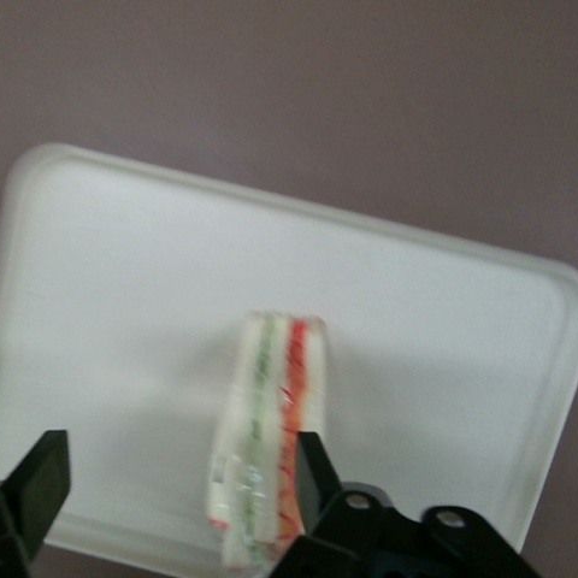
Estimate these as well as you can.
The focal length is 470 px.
Forward distance along the gripper's axis, fingertips to the tray @ x=133, y=267? -> 150 mm
lateral/vertical alignment correction for the tray @ x=133, y=267 -> 44 mm to the left, then 46 mm up
